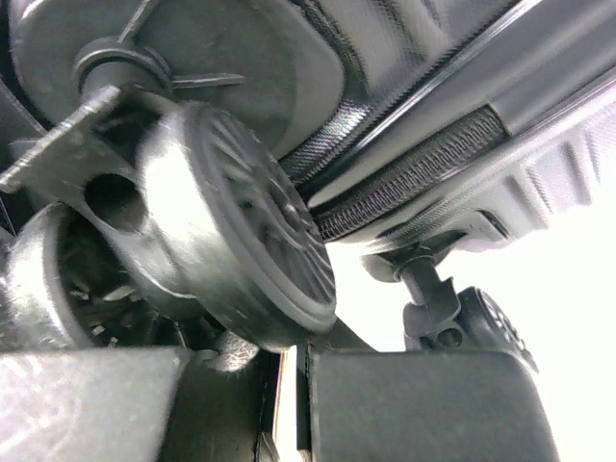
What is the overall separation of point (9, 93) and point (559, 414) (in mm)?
244

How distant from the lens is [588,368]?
0.169 meters

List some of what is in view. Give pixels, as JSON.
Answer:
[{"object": "ribbed wheel", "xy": [231, 250]}]

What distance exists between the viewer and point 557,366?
176mm

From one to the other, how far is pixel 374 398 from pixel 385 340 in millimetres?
222

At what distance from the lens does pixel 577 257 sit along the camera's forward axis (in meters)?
0.186

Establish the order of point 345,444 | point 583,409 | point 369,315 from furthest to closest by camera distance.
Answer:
point 369,315 → point 583,409 → point 345,444

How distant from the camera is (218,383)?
0.138 feet

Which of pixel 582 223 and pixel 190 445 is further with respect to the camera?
pixel 582 223

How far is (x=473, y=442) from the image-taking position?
0.093ft

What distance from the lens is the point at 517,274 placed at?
0.660 feet

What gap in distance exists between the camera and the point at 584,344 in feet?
0.566

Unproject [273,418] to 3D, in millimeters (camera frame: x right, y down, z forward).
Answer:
(-6, 30, 62)

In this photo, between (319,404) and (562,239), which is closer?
(319,404)

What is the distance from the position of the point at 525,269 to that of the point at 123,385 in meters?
0.212

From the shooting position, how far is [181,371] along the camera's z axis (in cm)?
3.2

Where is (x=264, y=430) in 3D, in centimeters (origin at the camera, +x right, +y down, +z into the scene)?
(-0.7, 3.1, 6.0)
